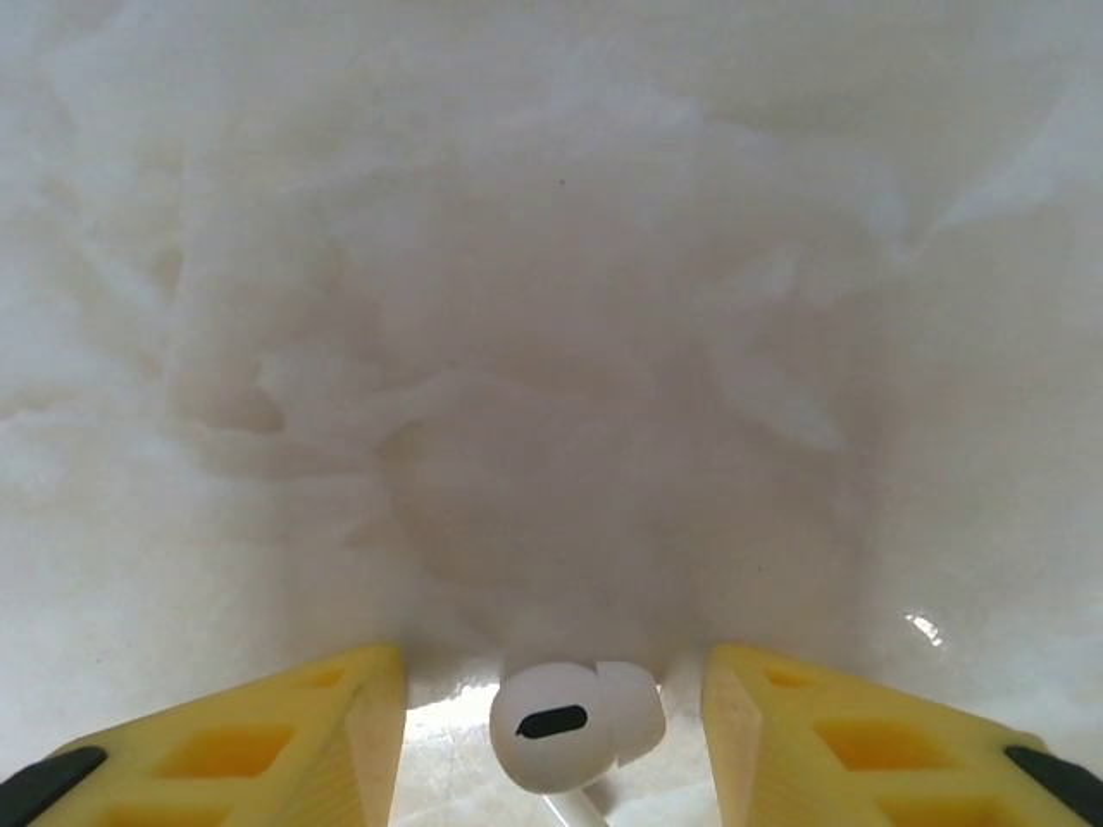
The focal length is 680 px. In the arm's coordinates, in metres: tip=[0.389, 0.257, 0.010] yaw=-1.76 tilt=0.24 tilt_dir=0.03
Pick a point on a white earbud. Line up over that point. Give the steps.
White earbud: pixel (578, 726)
Going straight down, the gripper lands at: (556, 676)
Offset right in the picture ≈ 0.003 m
Offset up in the picture ≈ 0.001 m
Picture right, in the arm's axes = (cos(yaw), sin(yaw)) = (cos(-1.76), sin(-1.76)) = (-0.188, -0.982)
Picture up, in the arm's axes = (-sin(yaw), cos(yaw)) = (0.982, -0.188)
Move = offset right × picture right + offset up × picture up = 0.003 × (-0.188, -0.982) + 0.001 × (0.982, -0.188) = (0.000, -0.003) m
Target = tip + move = (0.389, 0.257) + (0.000, -0.003) = (0.389, 0.254) m
Length of the move = √(0.000² + (-0.003)²) = 0.003 m
Lined up already (within 0.02 m)? 0.003 < 0.02, so yes
